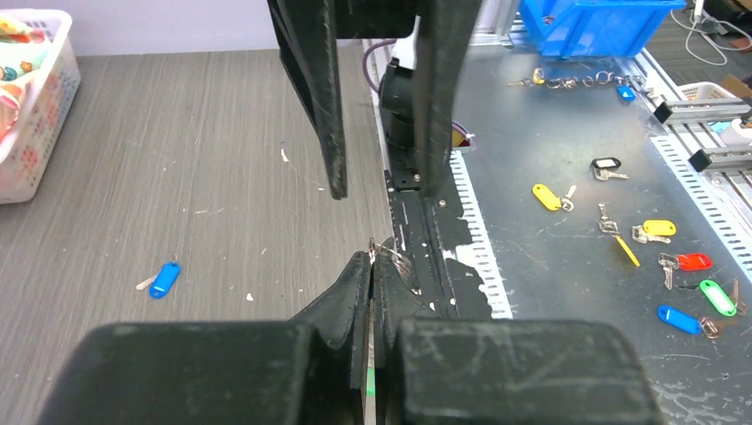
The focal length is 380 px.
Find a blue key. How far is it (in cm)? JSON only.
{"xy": [168, 274], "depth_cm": 47.7}
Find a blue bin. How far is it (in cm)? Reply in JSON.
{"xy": [596, 27], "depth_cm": 70.5}
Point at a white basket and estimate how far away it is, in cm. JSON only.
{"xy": [27, 145], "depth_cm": 50.6}
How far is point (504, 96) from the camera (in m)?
0.694
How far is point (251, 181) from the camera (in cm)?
56.8
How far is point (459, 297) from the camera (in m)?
0.477
